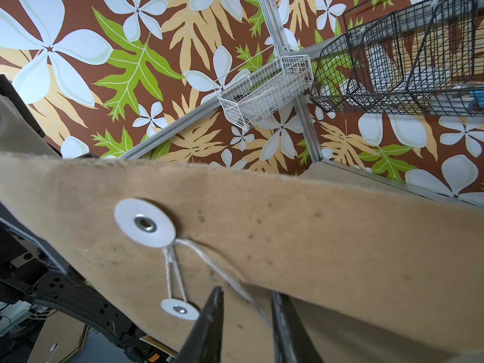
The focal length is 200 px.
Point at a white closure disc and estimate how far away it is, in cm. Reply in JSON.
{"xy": [142, 221], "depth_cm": 8.4}
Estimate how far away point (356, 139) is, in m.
0.68
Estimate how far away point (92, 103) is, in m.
0.56
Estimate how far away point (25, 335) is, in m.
1.16
